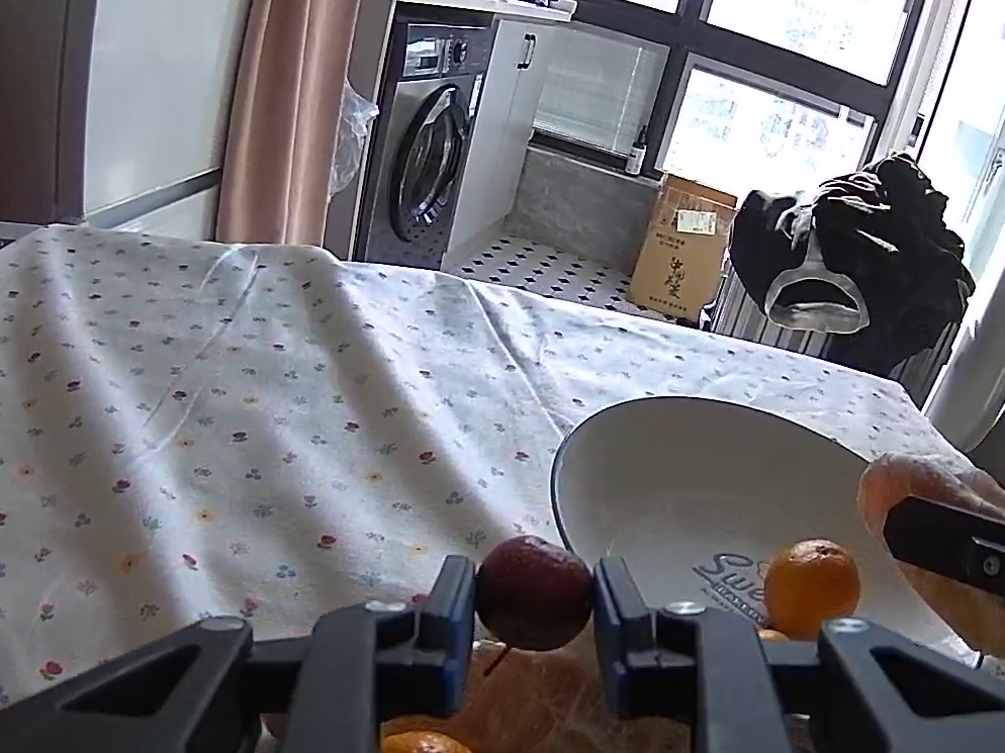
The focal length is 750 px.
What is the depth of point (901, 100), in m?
2.319
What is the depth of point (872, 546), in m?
0.349
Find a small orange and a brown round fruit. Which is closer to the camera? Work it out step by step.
Small orange: pixel (812, 581), depth ≈ 28.8 cm
Brown round fruit: pixel (532, 604), depth ≈ 13.6 cm
Compare the depths: 13.6 < 28.8
Closer to the camera: brown round fruit
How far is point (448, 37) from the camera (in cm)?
172.2
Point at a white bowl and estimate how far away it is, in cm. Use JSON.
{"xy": [695, 490], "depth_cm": 36.9}
